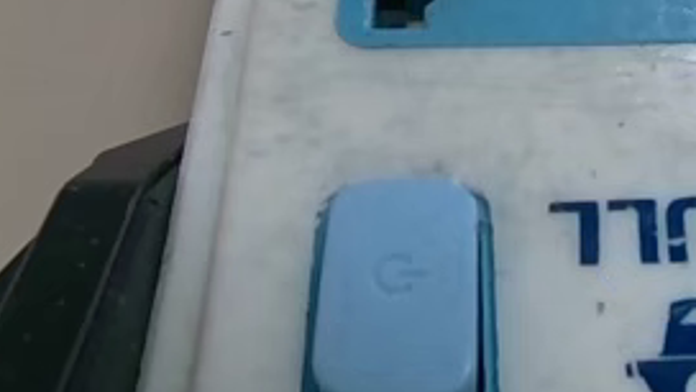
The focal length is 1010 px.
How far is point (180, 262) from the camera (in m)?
0.070
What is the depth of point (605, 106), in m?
0.077
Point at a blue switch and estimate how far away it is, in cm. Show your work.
Location: (400, 311)
Edge pixels: (308, 313), (495, 313)
Size in the image = 495 - 308 = 187 px
Real size ≈ 1.2 cm
Depth = focal length · real size / size in the image = 1010 · 1.2 / 187 = 6.5 cm
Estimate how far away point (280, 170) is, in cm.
7.4
